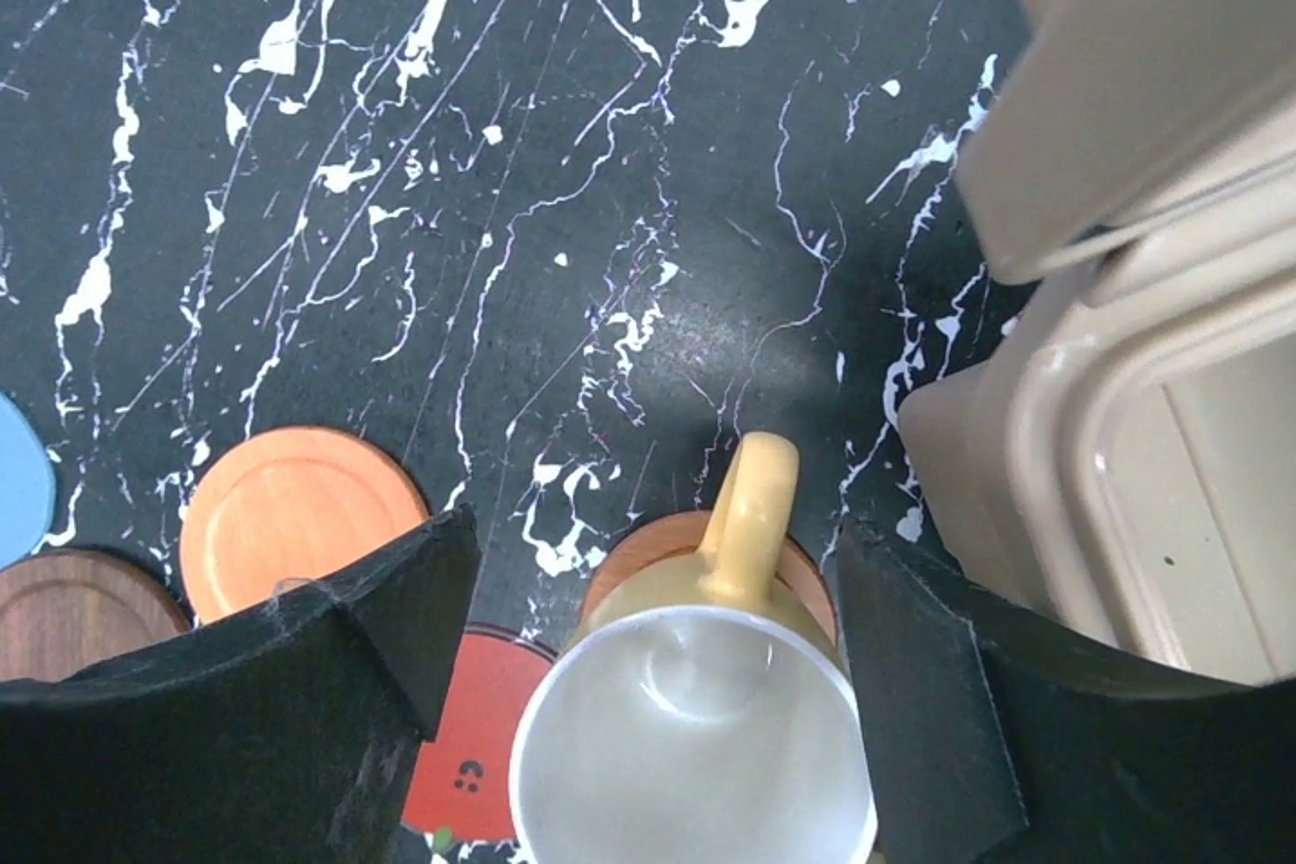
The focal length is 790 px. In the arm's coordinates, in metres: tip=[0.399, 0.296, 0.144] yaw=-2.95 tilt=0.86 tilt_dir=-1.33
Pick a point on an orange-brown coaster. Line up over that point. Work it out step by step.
Orange-brown coaster: pixel (660, 539)
Going straight down, the gripper lands at: (687, 483)
Error right in the picture ≈ -0.009 m
Error up in the picture ≈ -0.019 m
Picture right, in the arm's axes = (cos(yaw), sin(yaw)) = (cos(-2.95), sin(-2.95)) = (-0.982, -0.190)
Picture up, in the arm's axes = (-sin(yaw), cos(yaw)) = (0.190, -0.982)
Move = error right · picture right + error up · picture up = -0.009 · (-0.982, -0.190) + (-0.019) · (0.190, -0.982) = (0.005, 0.020) m
Target = tip + move = (0.399, 0.296) + (0.005, 0.020) = (0.404, 0.316) m
Length of the move = √(0.005² + 0.020²) = 0.021 m
Lined up before the move (within 0.02 m)? 0.021 ≥ 0.02, so no
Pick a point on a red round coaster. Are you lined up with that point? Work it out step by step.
Red round coaster: pixel (458, 792)
Going straight down, the gripper lands at: (687, 483)
Error right in the picture ≈ -0.084 m
Error up in the picture ≈ -0.111 m
Picture right, in the arm's axes = (cos(yaw), sin(yaw)) = (cos(-2.95), sin(-2.95)) = (-0.982, -0.190)
Picture up, in the arm's axes = (-sin(yaw), cos(yaw)) = (0.190, -0.982)
Move = error right · picture right + error up · picture up = -0.084 · (-0.982, -0.190) + (-0.111) · (0.190, -0.982) = (0.061, 0.125) m
Target = tip + move = (0.399, 0.296) + (0.061, 0.125) = (0.460, 0.421) m
Length of the move = √(0.061² + 0.125²) = 0.139 m
Lined up (within 0.02 m)? 0.139 ≥ 0.02, so no
